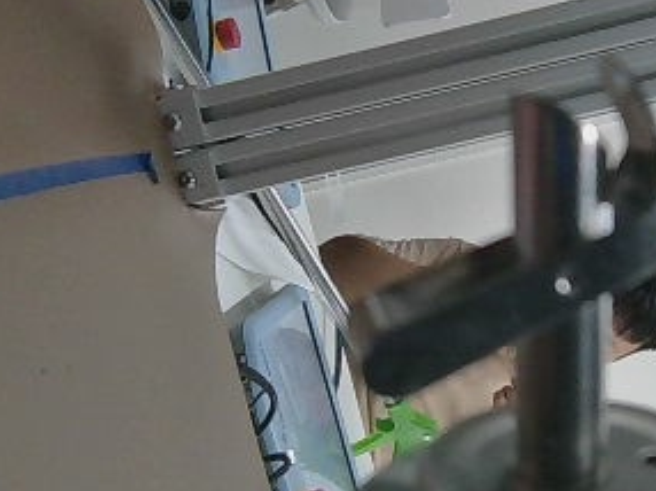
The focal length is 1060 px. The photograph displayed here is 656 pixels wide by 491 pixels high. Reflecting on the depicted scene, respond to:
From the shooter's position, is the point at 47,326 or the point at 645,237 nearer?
the point at 645,237

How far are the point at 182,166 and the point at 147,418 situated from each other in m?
0.155

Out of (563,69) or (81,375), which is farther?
(563,69)

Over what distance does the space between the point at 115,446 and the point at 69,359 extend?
4.8 centimetres

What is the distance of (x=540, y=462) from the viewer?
15.3cm

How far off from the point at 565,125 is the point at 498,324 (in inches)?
1.20

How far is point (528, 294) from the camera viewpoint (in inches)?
5.96

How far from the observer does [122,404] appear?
488 mm

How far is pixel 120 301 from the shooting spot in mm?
512

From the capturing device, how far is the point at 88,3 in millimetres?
553

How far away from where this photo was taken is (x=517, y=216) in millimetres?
154

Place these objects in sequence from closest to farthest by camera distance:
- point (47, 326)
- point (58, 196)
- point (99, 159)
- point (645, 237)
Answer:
point (645, 237) < point (47, 326) < point (58, 196) < point (99, 159)

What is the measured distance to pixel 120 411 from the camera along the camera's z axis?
48.7cm

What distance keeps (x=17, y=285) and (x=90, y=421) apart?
6.8 centimetres

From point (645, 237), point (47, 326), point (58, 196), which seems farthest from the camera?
point (58, 196)

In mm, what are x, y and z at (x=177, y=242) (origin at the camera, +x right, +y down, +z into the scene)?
(-80, -2, 589)

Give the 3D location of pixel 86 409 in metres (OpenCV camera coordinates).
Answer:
(-0.100, 0.069, 0.458)

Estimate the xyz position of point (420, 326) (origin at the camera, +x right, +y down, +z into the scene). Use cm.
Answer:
(1.4, 1.2, 15.8)

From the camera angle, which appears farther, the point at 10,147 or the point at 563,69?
the point at 563,69

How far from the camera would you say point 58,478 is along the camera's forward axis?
42.3cm

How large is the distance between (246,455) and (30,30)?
0.877 ft

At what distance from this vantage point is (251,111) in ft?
1.939

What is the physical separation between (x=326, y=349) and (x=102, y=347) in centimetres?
72.0
